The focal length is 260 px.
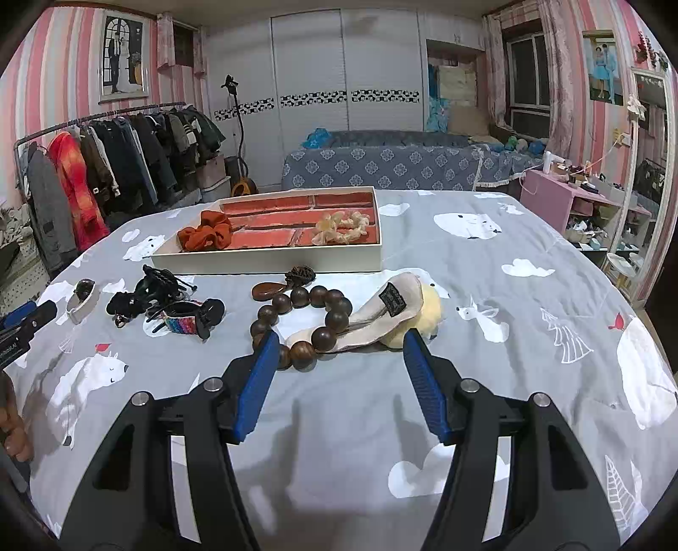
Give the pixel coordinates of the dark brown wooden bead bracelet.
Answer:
(303, 324)

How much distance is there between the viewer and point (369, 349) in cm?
20.1

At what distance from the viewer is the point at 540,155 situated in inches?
71.70

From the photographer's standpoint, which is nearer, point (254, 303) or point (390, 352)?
point (390, 352)

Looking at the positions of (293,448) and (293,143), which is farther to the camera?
(293,143)

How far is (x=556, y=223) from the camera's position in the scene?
118.5cm

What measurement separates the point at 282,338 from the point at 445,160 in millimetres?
1596

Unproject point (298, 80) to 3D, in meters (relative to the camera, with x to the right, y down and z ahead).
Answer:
(-0.525, -2.457, 2.732)

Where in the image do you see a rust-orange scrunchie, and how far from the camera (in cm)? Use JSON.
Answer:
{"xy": [208, 235], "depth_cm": 35.8}

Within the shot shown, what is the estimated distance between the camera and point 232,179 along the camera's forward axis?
3.066 meters

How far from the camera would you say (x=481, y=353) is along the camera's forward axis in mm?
180

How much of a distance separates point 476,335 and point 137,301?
14.70 inches

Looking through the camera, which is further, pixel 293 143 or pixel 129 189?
pixel 293 143

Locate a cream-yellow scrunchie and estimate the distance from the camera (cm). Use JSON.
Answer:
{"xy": [341, 227], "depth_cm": 35.5}

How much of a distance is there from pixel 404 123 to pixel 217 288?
3521 mm

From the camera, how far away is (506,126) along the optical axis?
2439 millimetres

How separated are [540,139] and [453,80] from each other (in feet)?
5.137

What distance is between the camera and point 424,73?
2.595 meters

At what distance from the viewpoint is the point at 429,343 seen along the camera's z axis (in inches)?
7.74

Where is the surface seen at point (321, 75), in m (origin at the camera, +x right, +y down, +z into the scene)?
(-0.214, -2.502, 2.698)
